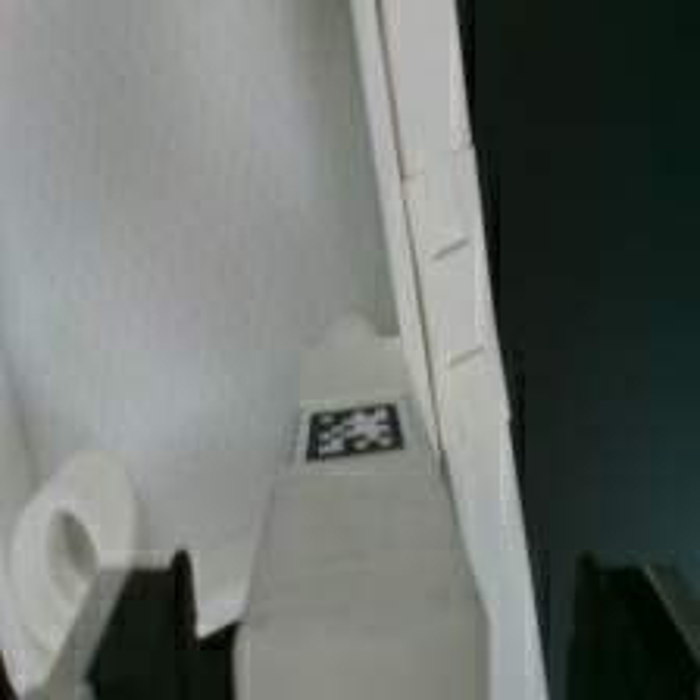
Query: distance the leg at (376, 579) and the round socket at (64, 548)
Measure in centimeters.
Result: I'd say 15.8 cm.
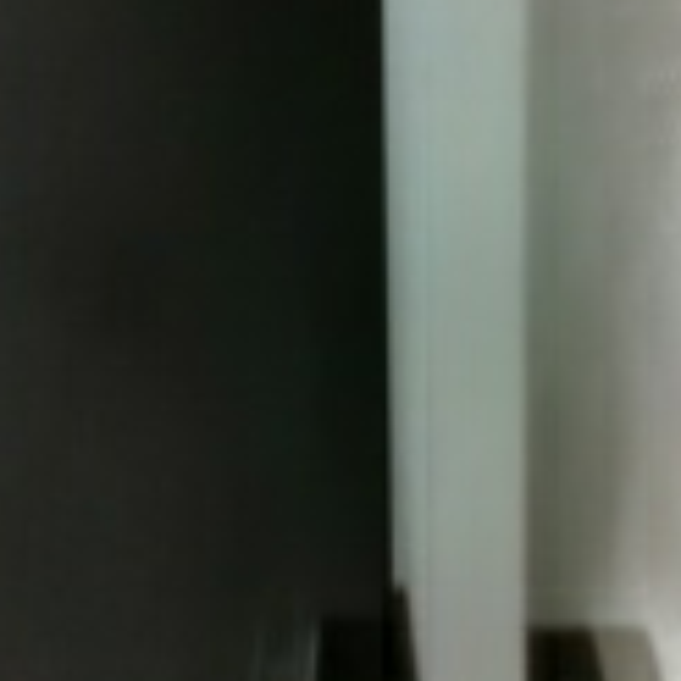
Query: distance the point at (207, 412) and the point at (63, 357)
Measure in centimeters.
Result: I'd say 2.0 cm.
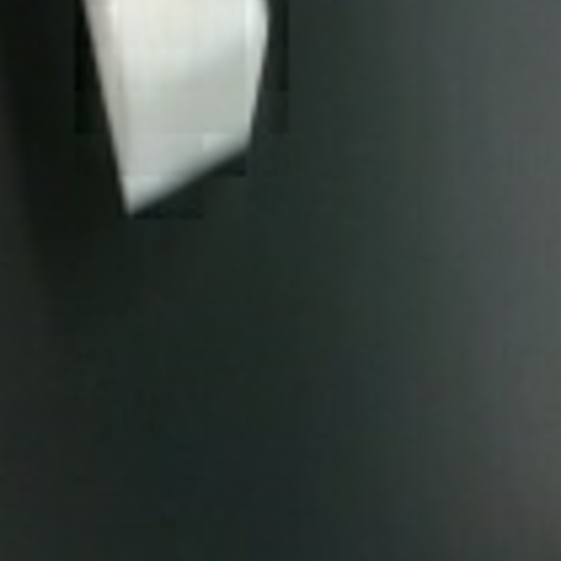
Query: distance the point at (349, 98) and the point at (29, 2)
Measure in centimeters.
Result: I'd say 7.6 cm.
